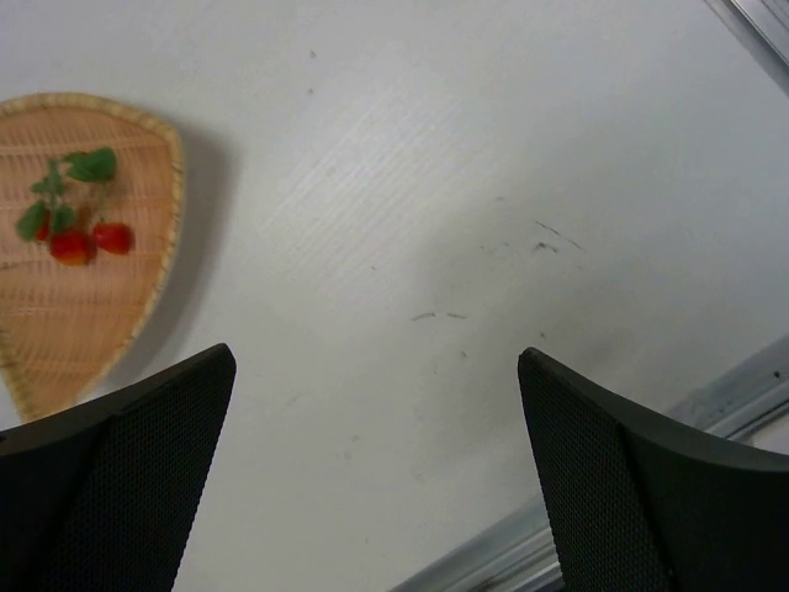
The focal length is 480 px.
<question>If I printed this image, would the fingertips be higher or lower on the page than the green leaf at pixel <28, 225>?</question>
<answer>Lower.</answer>
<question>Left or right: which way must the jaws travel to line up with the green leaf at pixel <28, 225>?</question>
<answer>Left.</answer>
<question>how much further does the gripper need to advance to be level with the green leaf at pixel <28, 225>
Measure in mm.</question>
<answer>155 millimetres.</answer>
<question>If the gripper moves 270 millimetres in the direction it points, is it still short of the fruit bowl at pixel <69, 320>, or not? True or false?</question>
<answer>False.</answer>
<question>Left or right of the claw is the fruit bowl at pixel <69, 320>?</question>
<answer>Left.</answer>
